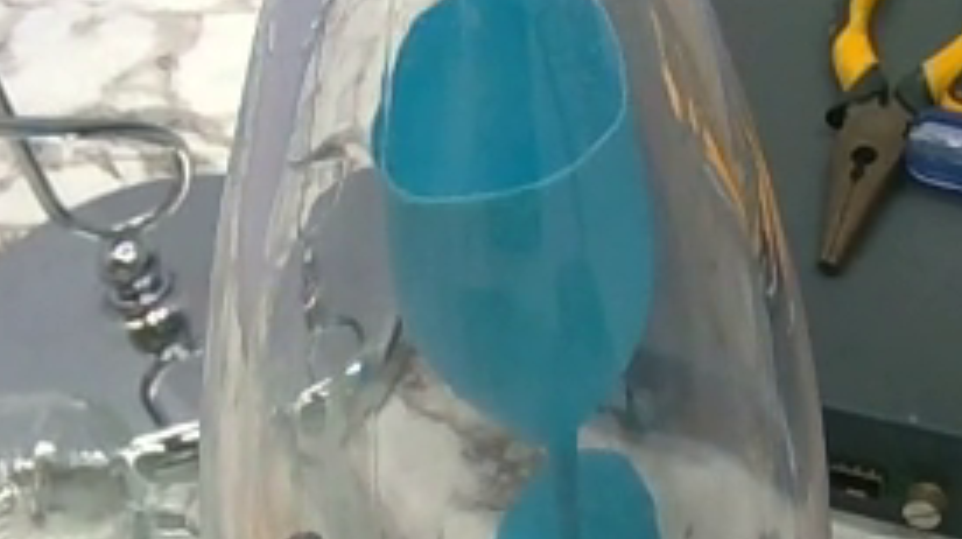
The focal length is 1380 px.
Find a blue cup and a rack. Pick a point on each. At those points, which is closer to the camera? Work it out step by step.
Blue cup: at (508, 152), depth ≈ 8.3 cm
Rack: at (120, 355), depth ≈ 43.4 cm
Depths: 8.3 < 43.4
Closer to the camera: blue cup
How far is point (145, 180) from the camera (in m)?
0.537
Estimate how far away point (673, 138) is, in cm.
8.7
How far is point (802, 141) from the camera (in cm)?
43.4
